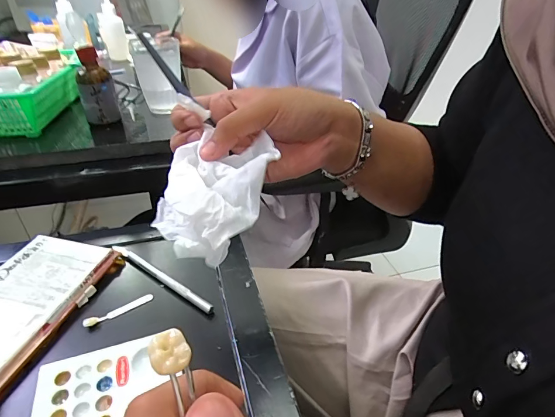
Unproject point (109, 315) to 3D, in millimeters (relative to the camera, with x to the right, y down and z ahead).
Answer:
(-141, 90, 290)

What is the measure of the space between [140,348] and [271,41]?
0.54 meters

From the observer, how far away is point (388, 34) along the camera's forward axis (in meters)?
0.92

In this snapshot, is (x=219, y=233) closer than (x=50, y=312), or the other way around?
(x=219, y=233)

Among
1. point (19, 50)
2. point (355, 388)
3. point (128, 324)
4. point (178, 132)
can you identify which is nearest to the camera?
point (178, 132)

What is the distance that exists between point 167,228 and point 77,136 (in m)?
0.43

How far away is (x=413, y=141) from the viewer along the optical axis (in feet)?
1.03

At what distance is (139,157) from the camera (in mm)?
423

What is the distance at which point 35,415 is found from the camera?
0.708 ft

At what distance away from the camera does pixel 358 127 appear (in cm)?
27.1

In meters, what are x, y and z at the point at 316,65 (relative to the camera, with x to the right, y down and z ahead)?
(0.062, -0.226, 0.555)

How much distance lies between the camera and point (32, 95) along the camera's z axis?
0.40m

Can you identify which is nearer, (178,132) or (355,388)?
(178,132)

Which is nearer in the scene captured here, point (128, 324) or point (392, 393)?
point (128, 324)

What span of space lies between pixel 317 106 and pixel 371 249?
0.62 m

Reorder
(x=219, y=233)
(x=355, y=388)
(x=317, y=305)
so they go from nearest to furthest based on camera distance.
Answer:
(x=219, y=233)
(x=355, y=388)
(x=317, y=305)

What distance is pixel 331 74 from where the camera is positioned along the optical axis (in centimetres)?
54.7

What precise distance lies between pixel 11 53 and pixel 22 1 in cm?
82.3

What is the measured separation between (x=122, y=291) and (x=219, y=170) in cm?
17.0

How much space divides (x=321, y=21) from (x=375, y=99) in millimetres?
167

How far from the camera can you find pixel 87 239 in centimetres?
36.6

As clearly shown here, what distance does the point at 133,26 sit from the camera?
4.655 feet

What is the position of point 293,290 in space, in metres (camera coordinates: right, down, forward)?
(0.019, 0.095, 0.405)
